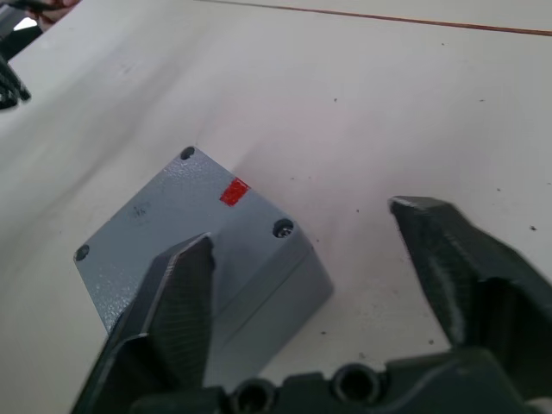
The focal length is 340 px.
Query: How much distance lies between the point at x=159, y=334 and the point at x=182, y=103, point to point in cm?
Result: 22.5
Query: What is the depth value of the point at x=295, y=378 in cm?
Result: 6.7
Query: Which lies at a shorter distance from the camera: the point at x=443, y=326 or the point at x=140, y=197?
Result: point at x=443, y=326
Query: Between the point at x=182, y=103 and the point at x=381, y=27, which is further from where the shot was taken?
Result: point at x=182, y=103
